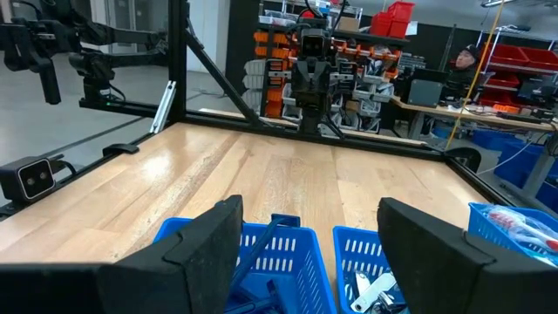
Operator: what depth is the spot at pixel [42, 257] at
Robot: 0.287 meters
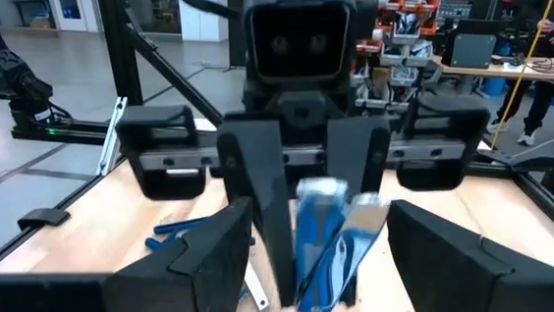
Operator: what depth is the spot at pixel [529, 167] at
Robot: 0.548 meters
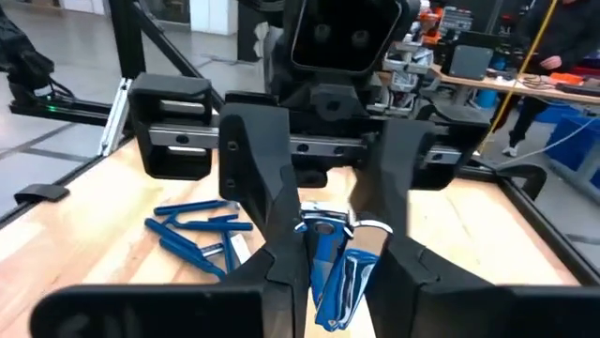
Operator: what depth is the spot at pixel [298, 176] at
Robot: 0.184 meters
